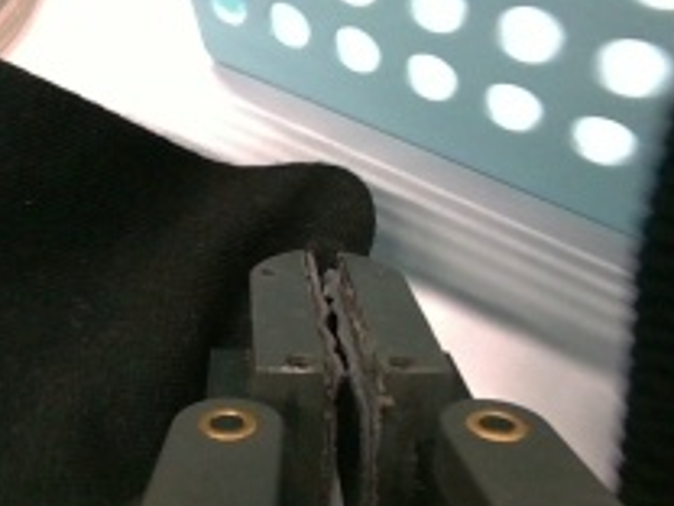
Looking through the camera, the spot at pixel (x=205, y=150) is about 14.8 cm away.
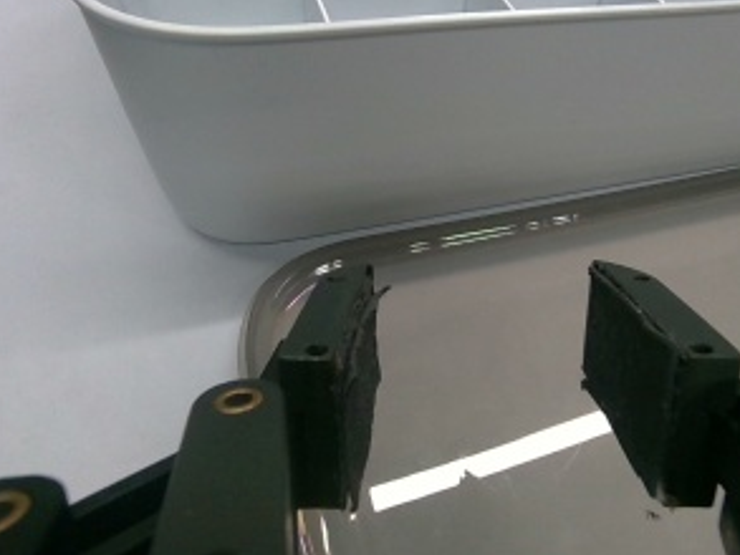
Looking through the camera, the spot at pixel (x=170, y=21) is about 18.7 cm away.
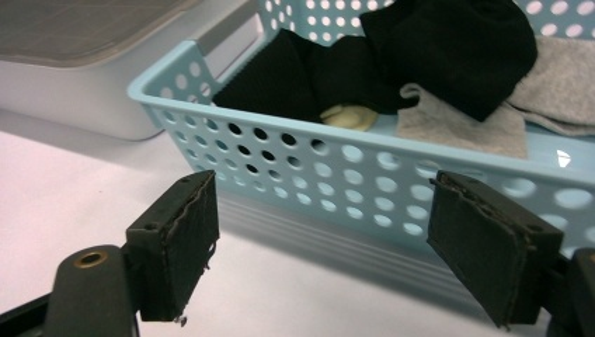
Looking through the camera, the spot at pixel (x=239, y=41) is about 27.1 cm away.
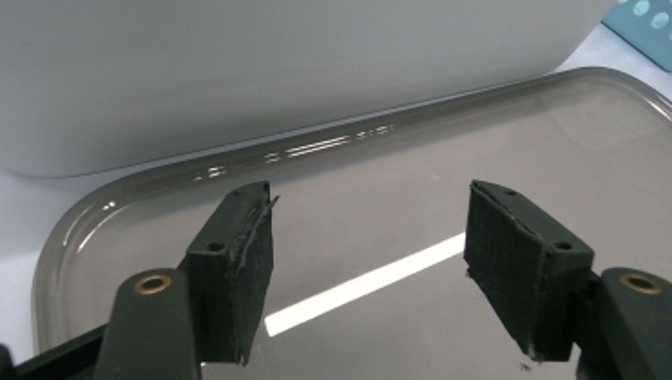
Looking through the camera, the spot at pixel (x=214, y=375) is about 11.2 cm away.
